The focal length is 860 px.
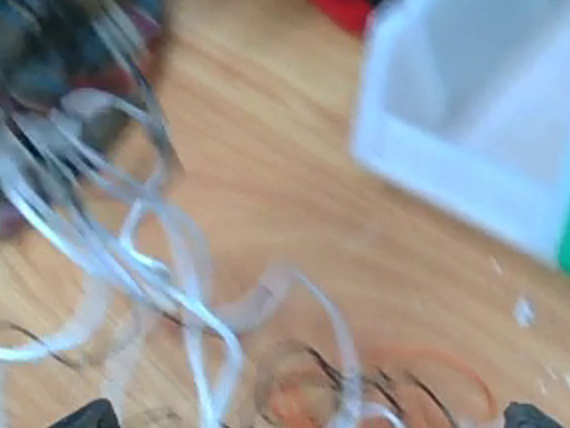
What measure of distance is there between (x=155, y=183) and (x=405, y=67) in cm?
17.2

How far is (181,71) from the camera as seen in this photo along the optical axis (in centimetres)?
56.1

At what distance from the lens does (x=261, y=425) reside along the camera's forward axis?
0.39m

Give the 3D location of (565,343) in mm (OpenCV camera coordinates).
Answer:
(120, 55, 357)

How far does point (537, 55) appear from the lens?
459 mm

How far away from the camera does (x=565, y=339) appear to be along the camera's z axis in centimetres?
35.8

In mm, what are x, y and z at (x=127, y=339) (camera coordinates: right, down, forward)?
(-81, 65, 447)

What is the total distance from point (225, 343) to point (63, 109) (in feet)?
0.63

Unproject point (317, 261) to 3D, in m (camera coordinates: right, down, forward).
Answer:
(0.017, 0.024, 0.433)

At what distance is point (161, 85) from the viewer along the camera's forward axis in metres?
0.56

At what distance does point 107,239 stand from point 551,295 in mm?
251

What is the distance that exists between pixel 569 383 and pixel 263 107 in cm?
25.1

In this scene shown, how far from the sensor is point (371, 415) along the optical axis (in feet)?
1.21

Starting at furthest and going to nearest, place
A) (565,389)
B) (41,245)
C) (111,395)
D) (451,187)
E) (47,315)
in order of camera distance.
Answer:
(41,245) → (47,315) → (111,395) → (451,187) → (565,389)

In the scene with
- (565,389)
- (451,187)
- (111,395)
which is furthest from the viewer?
(111,395)

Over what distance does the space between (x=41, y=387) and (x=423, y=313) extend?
204 millimetres

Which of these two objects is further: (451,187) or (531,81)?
(531,81)

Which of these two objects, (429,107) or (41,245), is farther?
(41,245)

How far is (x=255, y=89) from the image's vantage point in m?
0.53

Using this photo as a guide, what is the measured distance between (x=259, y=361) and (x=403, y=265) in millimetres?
83

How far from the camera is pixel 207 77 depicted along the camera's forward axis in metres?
0.55

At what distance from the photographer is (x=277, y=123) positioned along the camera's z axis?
50.2 centimetres

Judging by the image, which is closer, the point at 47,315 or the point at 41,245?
the point at 47,315
